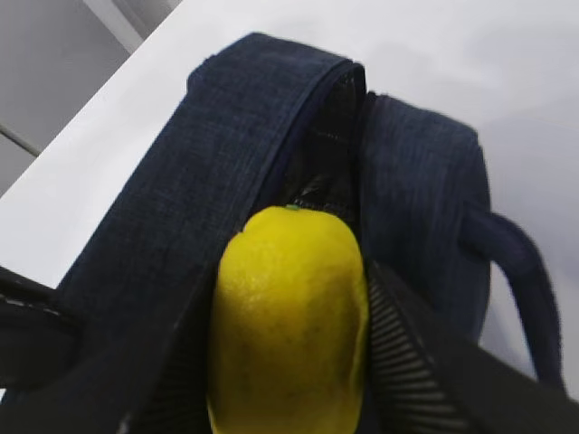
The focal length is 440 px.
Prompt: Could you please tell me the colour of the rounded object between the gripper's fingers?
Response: The rounded object is yellow.

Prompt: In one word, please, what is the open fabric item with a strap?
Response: Bag

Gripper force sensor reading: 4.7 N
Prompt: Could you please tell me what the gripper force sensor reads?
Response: It reads 4.7 N.

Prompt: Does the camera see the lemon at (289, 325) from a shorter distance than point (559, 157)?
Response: Yes

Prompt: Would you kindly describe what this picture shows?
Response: A robot gripper with black fingers holds a rounded yellow object over an open dark blue fabric bag on a white surface.

